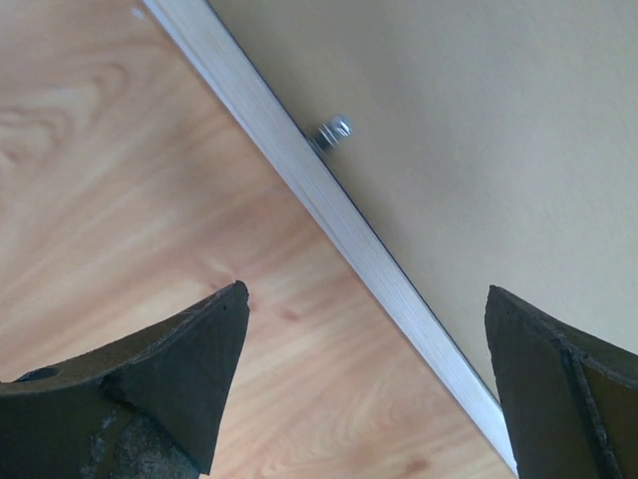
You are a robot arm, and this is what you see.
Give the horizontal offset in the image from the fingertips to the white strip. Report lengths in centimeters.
6.4 left

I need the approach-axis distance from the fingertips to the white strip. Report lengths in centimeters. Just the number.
7.9

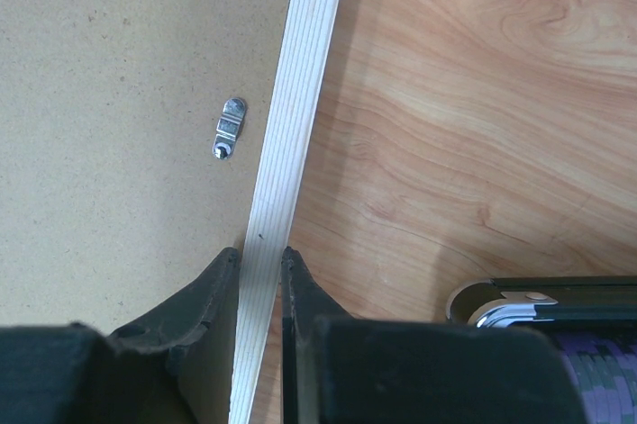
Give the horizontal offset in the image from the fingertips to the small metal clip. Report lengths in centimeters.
0.8 left

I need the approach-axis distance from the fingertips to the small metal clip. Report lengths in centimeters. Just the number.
3.5

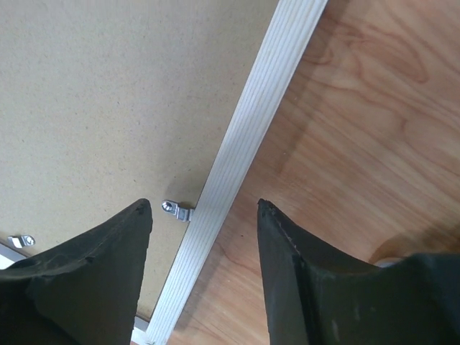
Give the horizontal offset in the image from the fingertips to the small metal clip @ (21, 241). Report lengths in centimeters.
12.5 left

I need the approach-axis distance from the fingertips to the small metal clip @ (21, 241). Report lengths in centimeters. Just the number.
1.5

